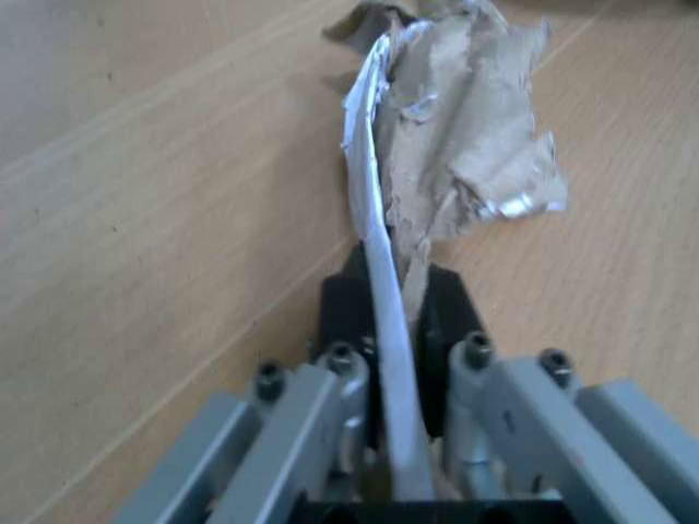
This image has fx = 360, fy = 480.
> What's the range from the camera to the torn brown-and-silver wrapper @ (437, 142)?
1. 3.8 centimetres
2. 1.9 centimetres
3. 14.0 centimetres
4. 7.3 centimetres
3
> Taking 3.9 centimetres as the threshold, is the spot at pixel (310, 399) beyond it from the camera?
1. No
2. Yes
2
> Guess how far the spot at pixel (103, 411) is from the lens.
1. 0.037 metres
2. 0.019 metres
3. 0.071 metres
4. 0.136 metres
4
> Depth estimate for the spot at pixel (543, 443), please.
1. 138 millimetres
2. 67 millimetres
2
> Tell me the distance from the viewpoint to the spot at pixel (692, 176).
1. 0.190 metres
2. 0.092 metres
1
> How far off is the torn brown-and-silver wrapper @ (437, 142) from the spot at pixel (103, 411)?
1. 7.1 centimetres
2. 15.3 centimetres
2
